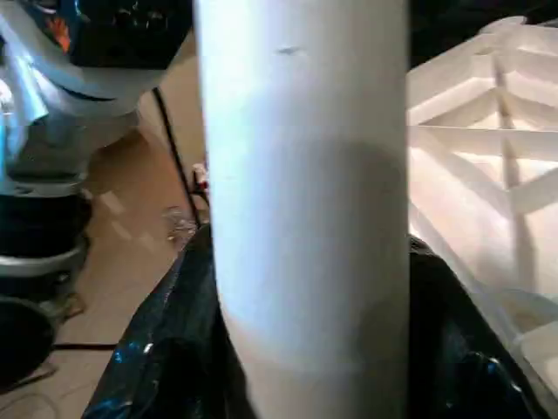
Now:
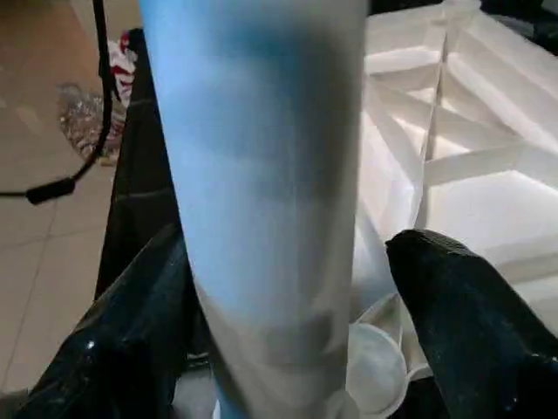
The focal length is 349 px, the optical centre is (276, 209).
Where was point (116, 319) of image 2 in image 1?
on the gripper
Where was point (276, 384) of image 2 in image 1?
out of view
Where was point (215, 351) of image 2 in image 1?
on the gripper
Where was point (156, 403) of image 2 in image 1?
on the gripper
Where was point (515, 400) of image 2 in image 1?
on the gripper
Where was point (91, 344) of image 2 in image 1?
on the gripper
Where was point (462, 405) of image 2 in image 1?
on the gripper
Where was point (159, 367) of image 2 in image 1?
on the gripper
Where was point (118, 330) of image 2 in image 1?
on the gripper
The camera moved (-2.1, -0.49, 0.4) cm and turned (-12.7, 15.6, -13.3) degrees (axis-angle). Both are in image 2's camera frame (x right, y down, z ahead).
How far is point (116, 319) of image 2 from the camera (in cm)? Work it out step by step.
Same point in image 1: it moves with the camera, so can't triangulate
Estimated depth ≈ 6.4 cm
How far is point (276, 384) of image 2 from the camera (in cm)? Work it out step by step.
Same point in image 1: out of view, so can't triangulate
Estimated depth ≈ 8.4 cm
